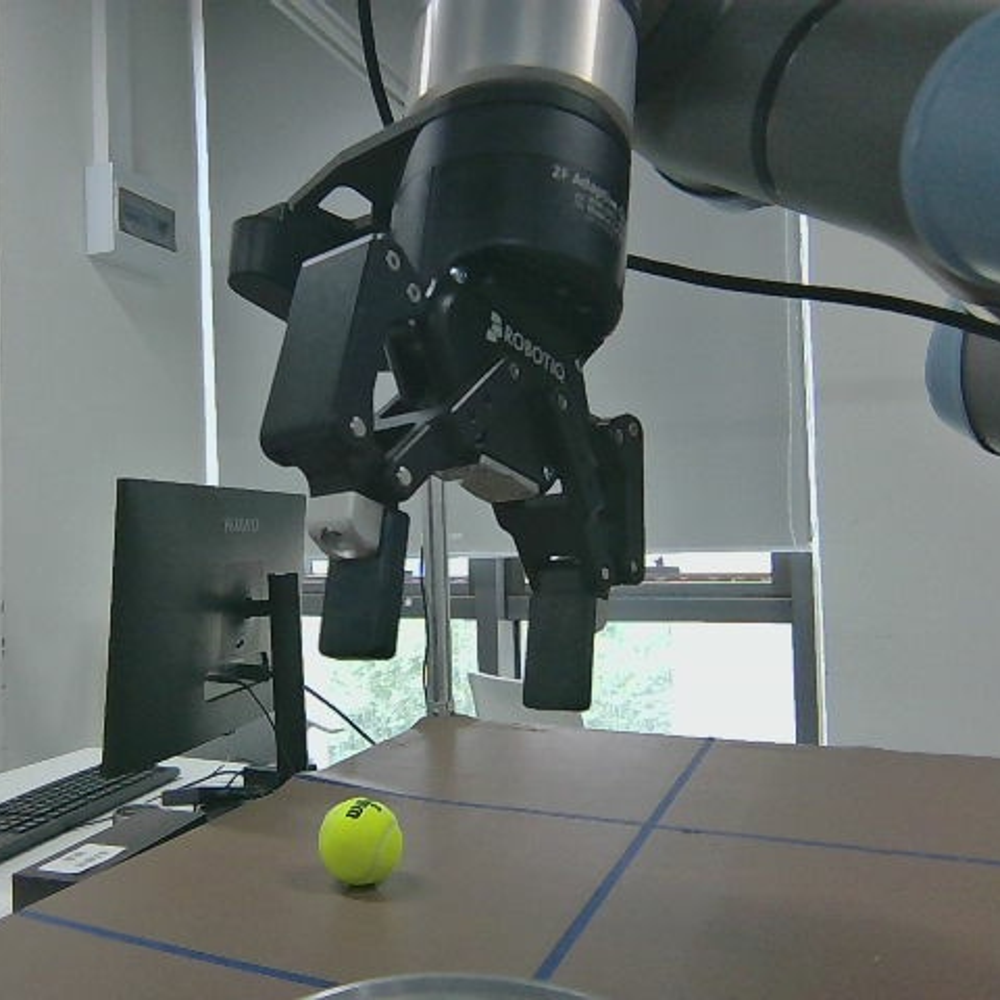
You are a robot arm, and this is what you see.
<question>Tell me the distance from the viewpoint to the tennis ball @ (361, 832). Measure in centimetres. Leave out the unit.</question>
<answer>76</answer>
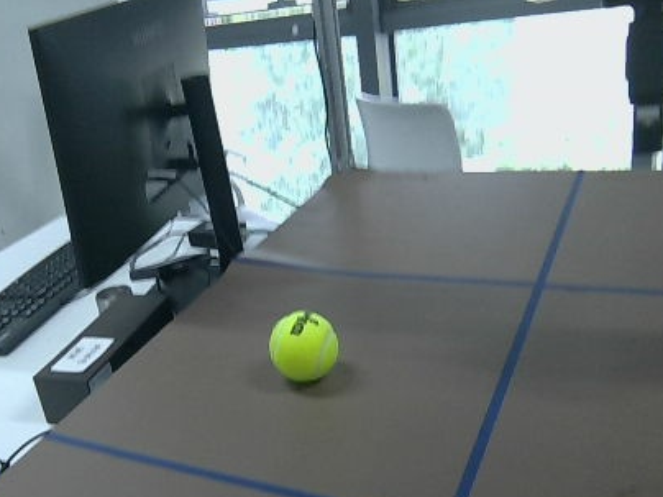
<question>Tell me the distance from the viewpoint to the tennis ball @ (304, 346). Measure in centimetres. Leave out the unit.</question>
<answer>73</answer>
